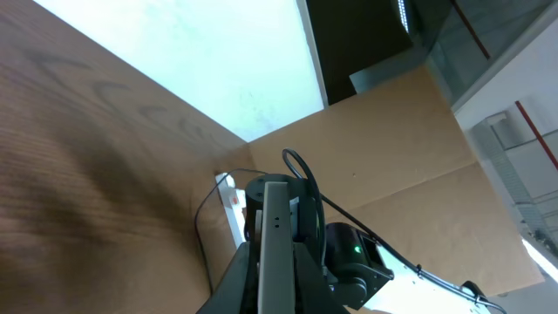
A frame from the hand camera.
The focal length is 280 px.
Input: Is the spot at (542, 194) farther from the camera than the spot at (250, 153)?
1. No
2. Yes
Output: 2. Yes
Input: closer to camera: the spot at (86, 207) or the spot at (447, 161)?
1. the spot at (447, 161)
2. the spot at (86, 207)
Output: 2. the spot at (86, 207)
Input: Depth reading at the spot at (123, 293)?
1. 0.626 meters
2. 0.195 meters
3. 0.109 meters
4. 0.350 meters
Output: 4. 0.350 meters
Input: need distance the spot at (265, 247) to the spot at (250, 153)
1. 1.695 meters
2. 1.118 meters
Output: 2. 1.118 meters
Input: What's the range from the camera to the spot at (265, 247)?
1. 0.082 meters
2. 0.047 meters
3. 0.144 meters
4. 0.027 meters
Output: 1. 0.082 meters
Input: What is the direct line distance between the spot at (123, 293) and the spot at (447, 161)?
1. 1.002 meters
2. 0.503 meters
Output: 1. 1.002 meters
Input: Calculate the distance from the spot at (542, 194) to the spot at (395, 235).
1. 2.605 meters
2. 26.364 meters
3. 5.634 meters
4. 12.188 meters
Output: 1. 2.605 meters
